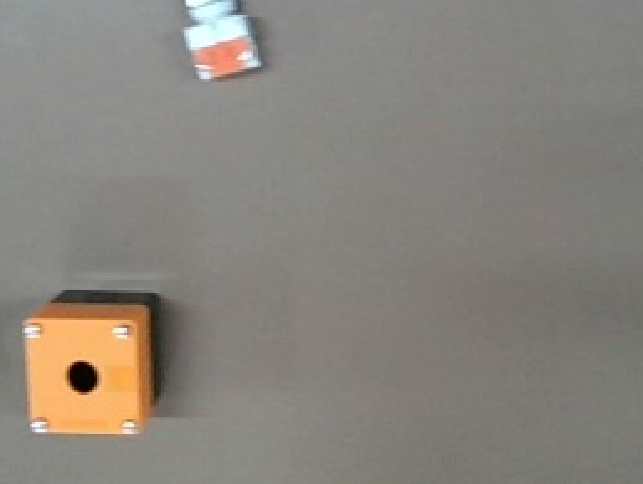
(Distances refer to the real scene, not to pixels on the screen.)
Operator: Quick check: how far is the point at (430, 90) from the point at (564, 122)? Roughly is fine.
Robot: Approximately 9cm
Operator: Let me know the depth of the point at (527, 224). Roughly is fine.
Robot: Approximately 64cm
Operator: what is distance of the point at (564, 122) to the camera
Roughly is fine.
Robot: Approximately 62cm
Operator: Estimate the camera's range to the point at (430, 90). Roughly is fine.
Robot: Approximately 62cm
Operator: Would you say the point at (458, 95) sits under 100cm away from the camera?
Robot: Yes
